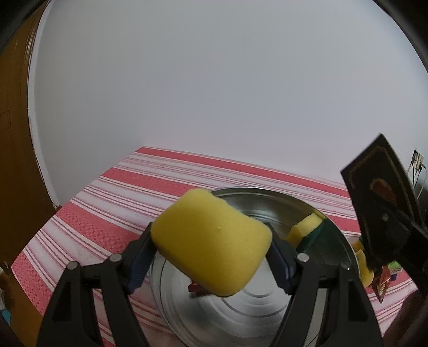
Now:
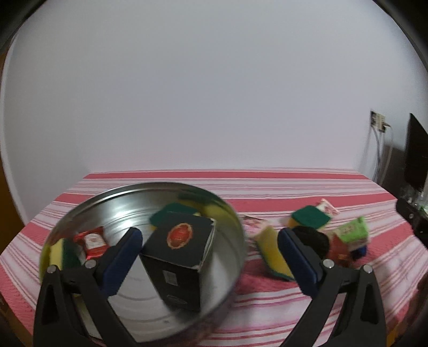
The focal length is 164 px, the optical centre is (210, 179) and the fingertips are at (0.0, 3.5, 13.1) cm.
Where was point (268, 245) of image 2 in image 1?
[360, 264]
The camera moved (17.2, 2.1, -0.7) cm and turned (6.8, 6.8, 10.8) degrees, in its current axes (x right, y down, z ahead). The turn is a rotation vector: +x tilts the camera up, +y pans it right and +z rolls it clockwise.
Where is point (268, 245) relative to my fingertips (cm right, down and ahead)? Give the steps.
Same point in image 1: (360, 264)
Lens distortion: too large to triangulate
Estimated depth ≈ 16.0 cm
Right of the camera ≈ 6.3 cm
Down from the camera ≈ 7.1 cm
From the fingertips = (right, down, depth) - fingertips = (6.3, 7.1, 16.0) - (0.0, 3.5, 13.1) = (6.3, 3.6, 2.9) cm
Between the fingers? no
